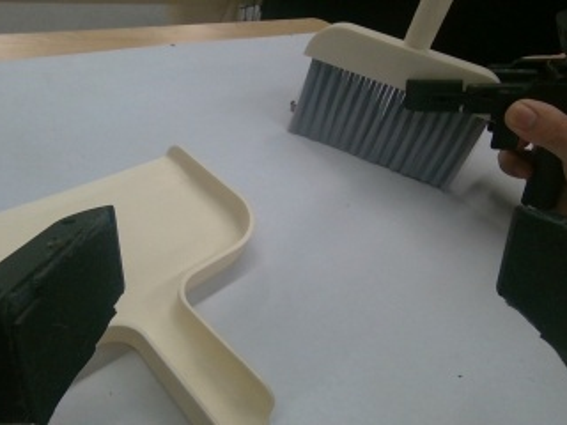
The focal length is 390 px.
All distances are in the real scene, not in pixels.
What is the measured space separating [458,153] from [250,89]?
8.18 inches

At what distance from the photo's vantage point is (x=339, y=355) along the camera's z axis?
198 mm

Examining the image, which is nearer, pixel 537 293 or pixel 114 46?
pixel 537 293

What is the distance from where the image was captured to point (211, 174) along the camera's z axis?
0.247m

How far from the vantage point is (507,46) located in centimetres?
96.6

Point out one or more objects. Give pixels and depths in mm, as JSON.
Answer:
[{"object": "dustpan", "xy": [167, 220], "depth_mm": 231}, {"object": "bristles", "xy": [381, 124], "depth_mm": 326}]

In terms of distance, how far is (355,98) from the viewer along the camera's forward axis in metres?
0.322

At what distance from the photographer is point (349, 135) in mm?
338

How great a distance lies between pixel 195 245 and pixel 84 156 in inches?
4.26

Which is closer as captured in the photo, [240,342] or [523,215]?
[523,215]

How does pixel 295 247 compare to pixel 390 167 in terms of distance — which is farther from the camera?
pixel 390 167

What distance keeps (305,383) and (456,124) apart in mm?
235

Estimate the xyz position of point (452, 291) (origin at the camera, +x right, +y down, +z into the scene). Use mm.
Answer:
(110, 51, 254)

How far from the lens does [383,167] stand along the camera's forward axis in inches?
13.58

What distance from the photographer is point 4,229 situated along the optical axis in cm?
19.6

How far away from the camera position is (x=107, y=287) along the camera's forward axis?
80 mm

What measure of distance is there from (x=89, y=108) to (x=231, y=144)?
0.379ft

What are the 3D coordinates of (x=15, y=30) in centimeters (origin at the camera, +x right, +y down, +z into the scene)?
(-89.9, -60.8, 124.5)
